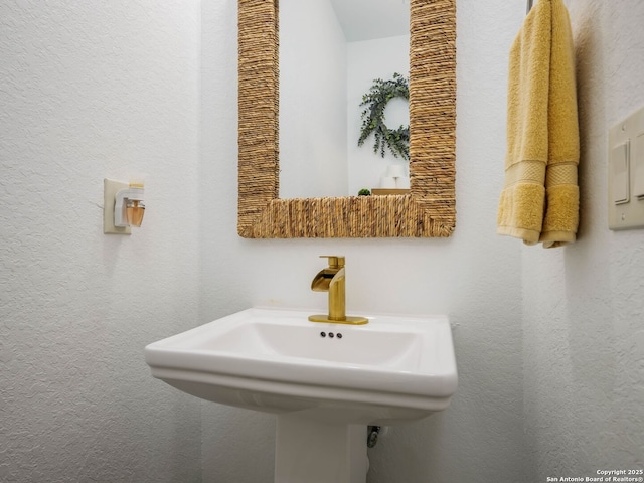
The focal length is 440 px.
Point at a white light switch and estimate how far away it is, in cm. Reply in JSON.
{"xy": [620, 173], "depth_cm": 55.8}
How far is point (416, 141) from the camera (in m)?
1.035
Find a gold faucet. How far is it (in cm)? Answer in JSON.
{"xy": [335, 293], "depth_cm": 99.6}
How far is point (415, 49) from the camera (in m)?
1.033
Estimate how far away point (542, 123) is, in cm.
66.6
